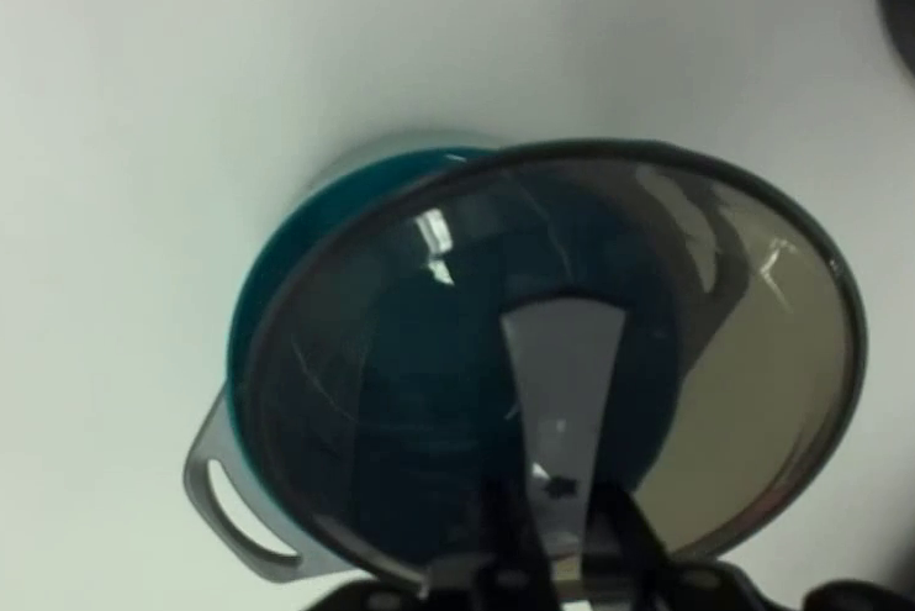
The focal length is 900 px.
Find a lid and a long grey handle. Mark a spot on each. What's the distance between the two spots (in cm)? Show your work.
Lid: at (569, 325), depth: about 16.3 cm
Long grey handle: at (278, 572), depth: about 24.6 cm
Difference across the image: about 8.5 cm
Depth difference = 24.6 - 16.3 = 8.3 cm
Straight-line distance = sqrt(difference across the image^2 + depth difference^2) = sqrt(8.5^2 + 8.3^2) = 11.9 cm
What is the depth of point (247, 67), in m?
0.271
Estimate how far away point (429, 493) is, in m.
0.185
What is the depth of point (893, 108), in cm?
27.7
